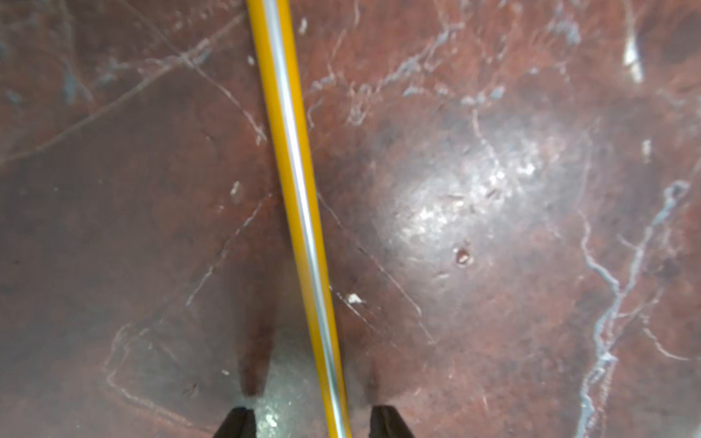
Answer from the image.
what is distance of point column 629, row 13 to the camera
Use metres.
Looks like 0.07 m.

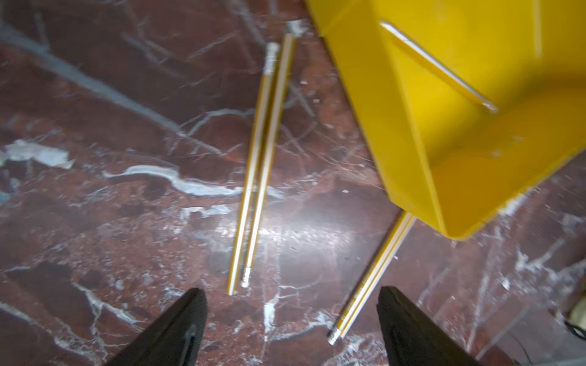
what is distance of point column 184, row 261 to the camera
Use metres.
Looks like 0.17 m.

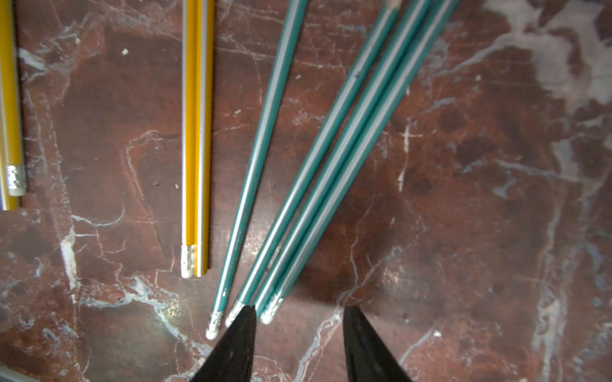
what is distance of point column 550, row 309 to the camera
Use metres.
Looks like 0.10 m.

